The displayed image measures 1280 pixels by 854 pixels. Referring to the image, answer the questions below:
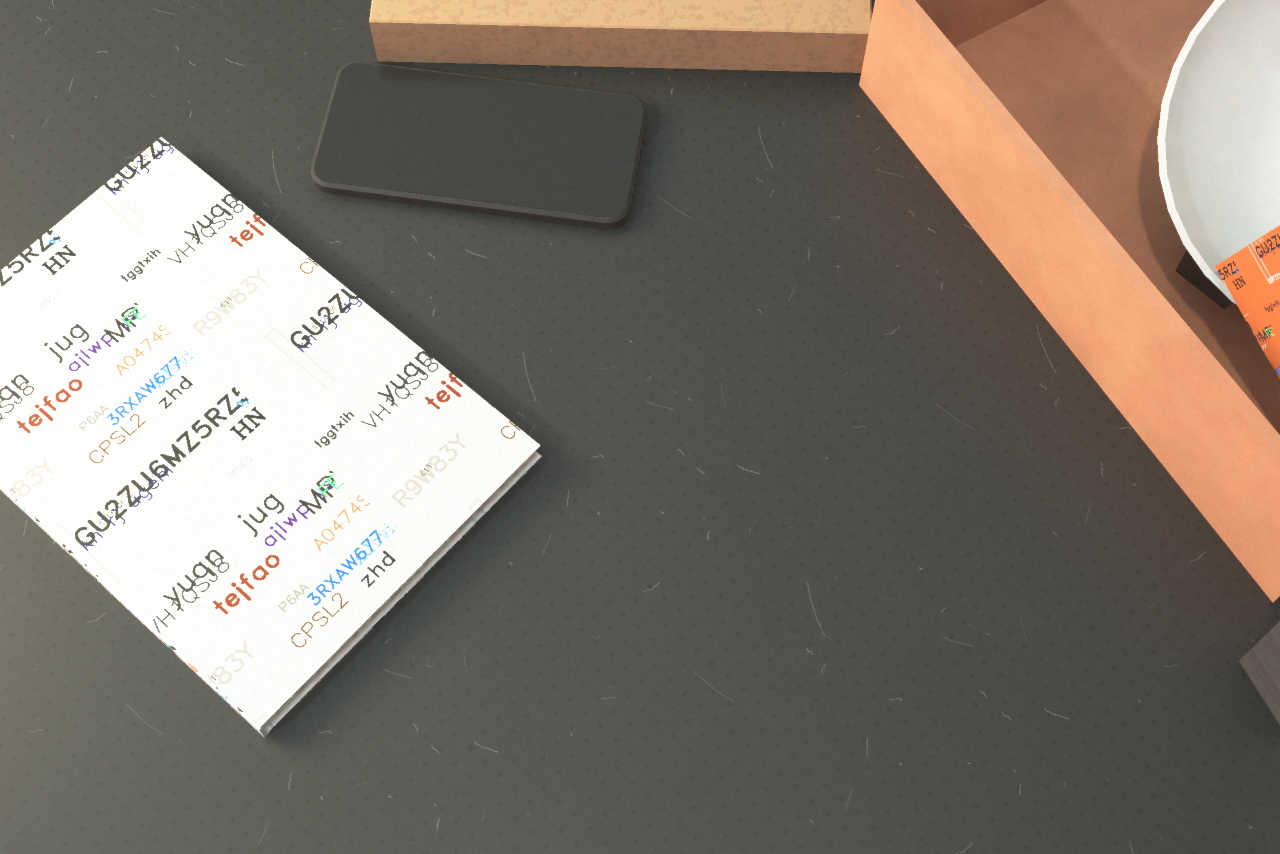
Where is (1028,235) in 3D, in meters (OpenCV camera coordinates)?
(0.166, -0.082, 0.730)

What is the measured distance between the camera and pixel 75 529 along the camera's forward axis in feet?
2.286

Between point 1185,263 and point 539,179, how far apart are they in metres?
0.288

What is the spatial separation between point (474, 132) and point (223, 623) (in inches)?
9.99

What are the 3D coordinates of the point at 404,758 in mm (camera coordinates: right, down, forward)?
(-92, 129, 668)

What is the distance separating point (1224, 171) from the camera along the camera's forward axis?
28.51 inches

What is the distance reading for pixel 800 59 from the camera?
800 millimetres

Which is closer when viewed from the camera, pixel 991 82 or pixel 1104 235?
pixel 1104 235

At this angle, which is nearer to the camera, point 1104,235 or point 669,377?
point 1104,235

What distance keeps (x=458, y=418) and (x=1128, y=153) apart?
33.1 centimetres

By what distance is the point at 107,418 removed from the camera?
28.28 inches

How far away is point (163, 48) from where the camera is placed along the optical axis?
0.815m

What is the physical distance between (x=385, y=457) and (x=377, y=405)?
2.5 centimetres

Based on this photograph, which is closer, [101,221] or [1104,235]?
[1104,235]

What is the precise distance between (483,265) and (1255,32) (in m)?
0.343

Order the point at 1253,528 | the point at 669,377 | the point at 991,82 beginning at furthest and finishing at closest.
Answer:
the point at 991,82, the point at 669,377, the point at 1253,528

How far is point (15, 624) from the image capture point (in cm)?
69.2

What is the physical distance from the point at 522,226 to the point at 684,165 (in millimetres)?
80

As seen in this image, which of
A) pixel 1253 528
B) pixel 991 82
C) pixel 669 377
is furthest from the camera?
pixel 991 82

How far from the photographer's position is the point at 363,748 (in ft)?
2.197

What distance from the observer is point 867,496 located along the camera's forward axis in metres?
0.716

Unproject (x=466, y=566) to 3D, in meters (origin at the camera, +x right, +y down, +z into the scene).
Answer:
(-0.071, 0.057, 0.702)

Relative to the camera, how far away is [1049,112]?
0.796 m
